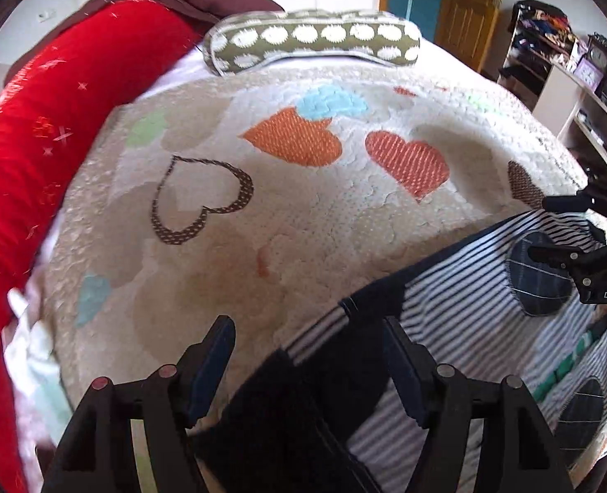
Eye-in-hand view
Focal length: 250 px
[INFO] nearest pick (the spot at (296, 119), the heart-patterned quilted bedspread at pixel (309, 238)): the heart-patterned quilted bedspread at pixel (309, 238)
[INFO] the spot at (217, 181) camera depth: 229 millimetres
[INFO] camera depth of the spot at (155, 99): 329 millimetres
